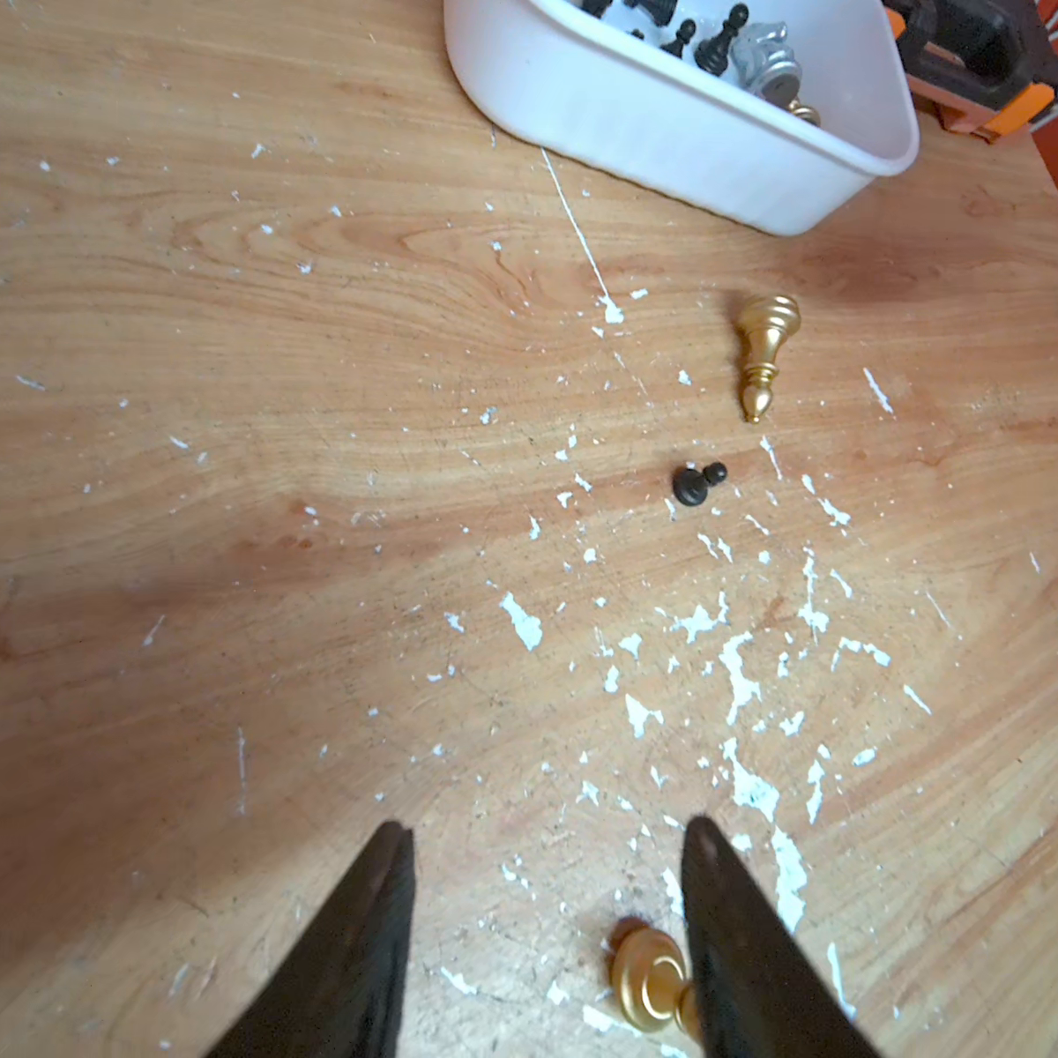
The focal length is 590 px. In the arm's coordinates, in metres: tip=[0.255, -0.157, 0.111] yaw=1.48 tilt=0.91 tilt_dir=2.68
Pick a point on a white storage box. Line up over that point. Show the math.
White storage box: at (562, 78)
Where the gripper would land: (410, 803)
Error right in the picture ≈ 0.032 m
Error up in the picture ≈ 0.250 m
Picture right, in the arm's axes = (cos(yaw), sin(yaw)) = (cos(1.48), sin(1.48)) = (0.091, 0.996)
Picture up, in the arm's axes = (-sin(yaw), cos(yaw)) = (-0.996, 0.091)
Move = error right × picture right + error up × picture up = 0.032 × (0.091, 0.996) + 0.250 × (-0.996, 0.091) = (-0.246, 0.055) m
New position = tip + move = (0.255, -0.157) + (-0.246, 0.055) = (0.009, -0.102) m
Distance to move = √((-0.246)² + 0.055²) = 0.252 m
Lined up before the move (within 0.02 m)? 0.252 ≥ 0.02, so no
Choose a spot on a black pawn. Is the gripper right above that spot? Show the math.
Black pawn: at (714, 49)
Where the gripper would land: (410, 803)
Error right in the picture ≈ 0.144 m
Error up in the picture ≈ 0.369 m
Picture right, in the arm's axes = (cos(yaw), sin(yaw)) = (cos(1.48), sin(1.48)) = (0.091, 0.996)
Picture up, in the arm's axes = (-sin(yaw), cos(yaw)) = (-0.996, 0.091)
Move = error right × picture right + error up × picture up = 0.144 × (0.091, 0.996) + 0.369 × (-0.996, 0.091) = (-0.354, 0.177) m
New position = tip + move = (0.255, -0.157) + (-0.354, 0.177) = (-0.099, 0.020) m
Distance to move = √((-0.354)² + 0.177²) = 0.396 m
Lined up (within 0.02 m)? 0.396 ≥ 0.02, so no
